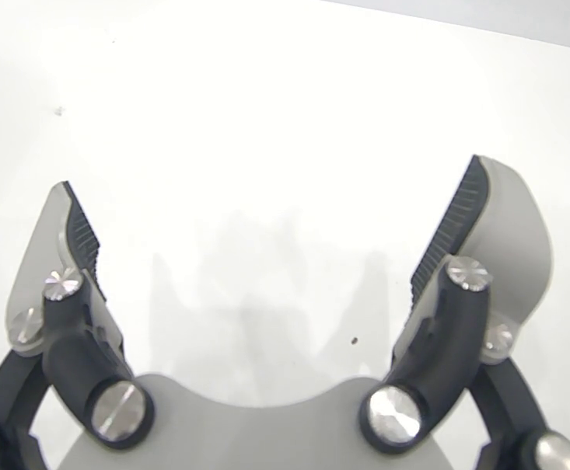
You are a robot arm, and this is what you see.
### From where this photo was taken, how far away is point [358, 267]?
0.217 m

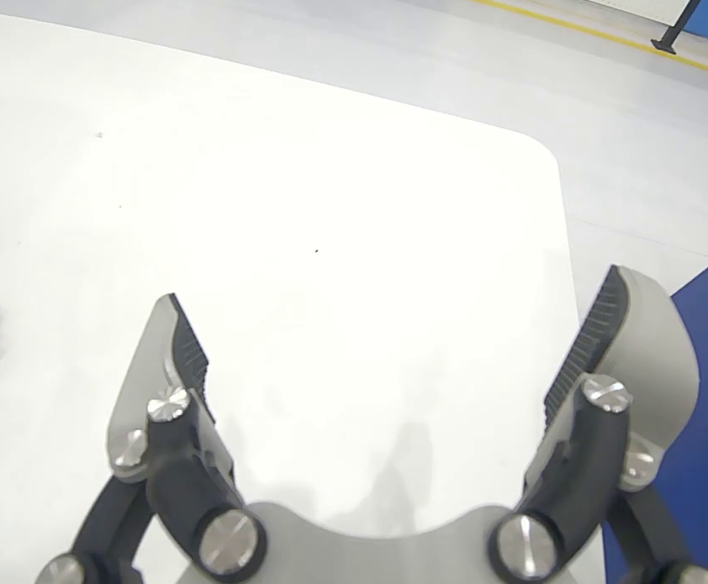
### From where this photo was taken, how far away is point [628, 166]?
1.728 m

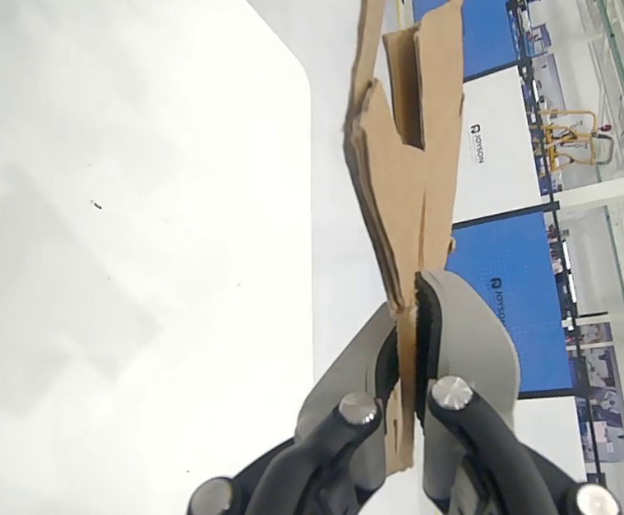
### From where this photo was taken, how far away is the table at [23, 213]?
0.408 m

